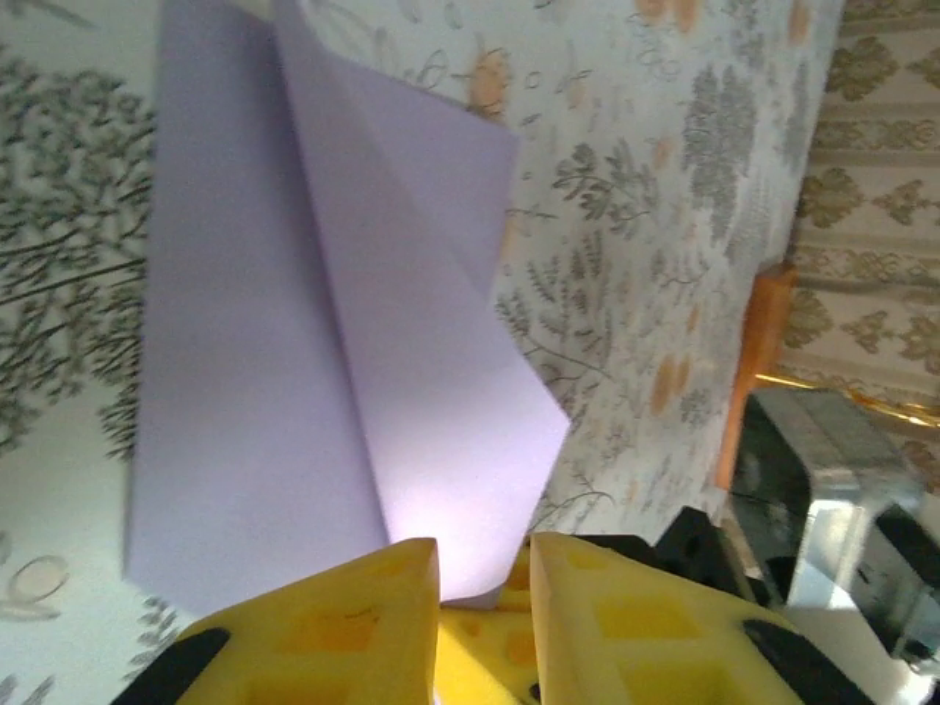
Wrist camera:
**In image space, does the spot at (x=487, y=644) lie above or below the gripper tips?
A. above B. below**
B. below

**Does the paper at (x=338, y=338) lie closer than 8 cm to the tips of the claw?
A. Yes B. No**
A. Yes

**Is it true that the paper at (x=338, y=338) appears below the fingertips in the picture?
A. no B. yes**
A. no

